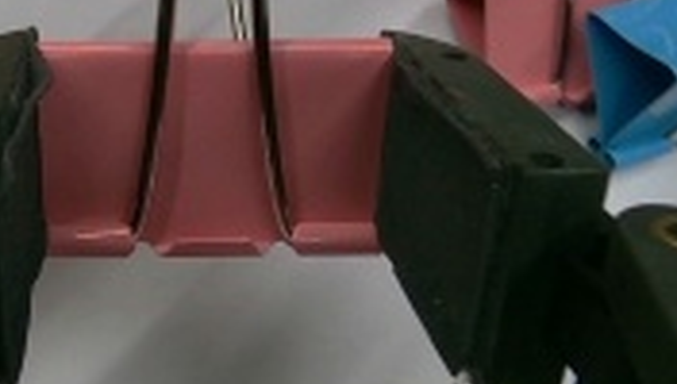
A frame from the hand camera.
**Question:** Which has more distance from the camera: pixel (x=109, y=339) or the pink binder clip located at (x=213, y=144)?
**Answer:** pixel (x=109, y=339)

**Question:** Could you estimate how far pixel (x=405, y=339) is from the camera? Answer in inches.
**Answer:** 5.4

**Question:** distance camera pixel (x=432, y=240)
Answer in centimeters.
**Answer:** 8.0

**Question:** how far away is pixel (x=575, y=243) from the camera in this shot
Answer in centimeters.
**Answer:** 7.0

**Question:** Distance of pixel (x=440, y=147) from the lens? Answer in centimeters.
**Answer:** 7.8

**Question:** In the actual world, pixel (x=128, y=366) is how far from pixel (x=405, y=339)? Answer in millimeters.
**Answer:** 43

